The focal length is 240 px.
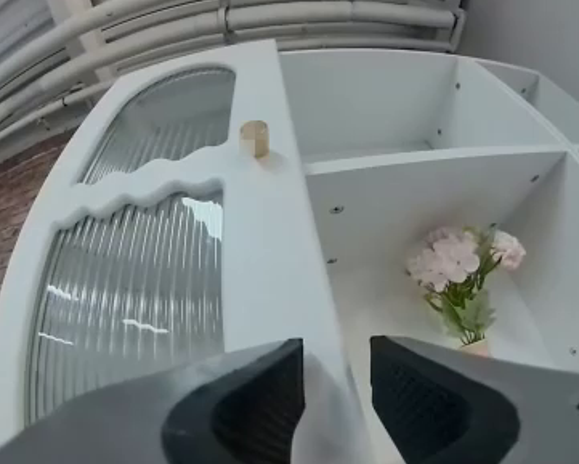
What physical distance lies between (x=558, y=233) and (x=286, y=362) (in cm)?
44.3

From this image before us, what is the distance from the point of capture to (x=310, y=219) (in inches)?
5.89

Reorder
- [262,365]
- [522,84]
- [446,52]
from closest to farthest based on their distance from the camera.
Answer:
1. [262,365]
2. [522,84]
3. [446,52]

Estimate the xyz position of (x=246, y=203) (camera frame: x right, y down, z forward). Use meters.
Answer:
(-0.029, -0.019, 0.160)

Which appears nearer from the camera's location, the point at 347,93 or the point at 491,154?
the point at 491,154

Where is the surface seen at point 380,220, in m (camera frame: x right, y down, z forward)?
(0.109, -0.013, 0.276)

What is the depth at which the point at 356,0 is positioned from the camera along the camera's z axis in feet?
2.34

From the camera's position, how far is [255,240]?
14.9 cm

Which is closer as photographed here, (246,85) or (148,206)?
(148,206)

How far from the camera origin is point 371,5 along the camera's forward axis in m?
0.69

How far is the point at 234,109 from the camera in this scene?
0.23m

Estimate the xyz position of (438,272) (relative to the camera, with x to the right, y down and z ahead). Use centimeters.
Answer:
(17.1, 4.9, 24.6)

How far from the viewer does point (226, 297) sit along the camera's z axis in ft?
0.46

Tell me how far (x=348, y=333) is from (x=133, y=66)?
1.24 m

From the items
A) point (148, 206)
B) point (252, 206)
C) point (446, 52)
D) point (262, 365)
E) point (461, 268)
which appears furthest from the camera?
point (446, 52)

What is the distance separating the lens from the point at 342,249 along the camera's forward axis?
0.33 metres

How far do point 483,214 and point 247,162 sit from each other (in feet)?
1.18

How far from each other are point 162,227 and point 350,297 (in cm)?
30.1

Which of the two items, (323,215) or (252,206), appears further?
(323,215)

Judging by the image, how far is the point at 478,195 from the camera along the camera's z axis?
26.0cm

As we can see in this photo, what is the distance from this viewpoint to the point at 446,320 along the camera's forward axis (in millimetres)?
271

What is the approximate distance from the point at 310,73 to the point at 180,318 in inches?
17.40

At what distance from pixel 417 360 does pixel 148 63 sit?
4.071ft
